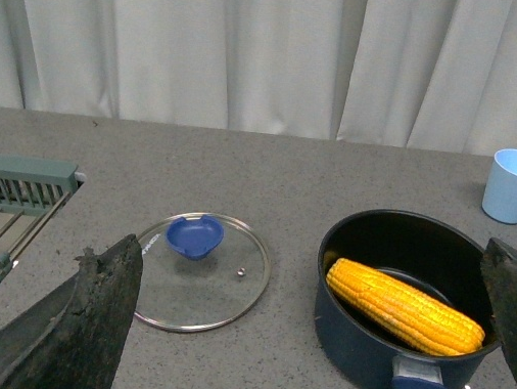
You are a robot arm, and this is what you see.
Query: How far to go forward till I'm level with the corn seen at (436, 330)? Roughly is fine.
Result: 6in
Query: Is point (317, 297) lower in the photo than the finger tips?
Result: yes
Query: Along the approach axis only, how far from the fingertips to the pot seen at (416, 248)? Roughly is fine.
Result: 10in
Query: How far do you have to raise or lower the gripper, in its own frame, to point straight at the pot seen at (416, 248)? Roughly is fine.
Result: down by 9in
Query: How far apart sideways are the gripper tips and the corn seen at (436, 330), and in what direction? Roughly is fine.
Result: right by 5in
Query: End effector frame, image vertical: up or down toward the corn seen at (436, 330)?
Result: down
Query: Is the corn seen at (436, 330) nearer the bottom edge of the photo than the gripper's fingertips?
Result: yes
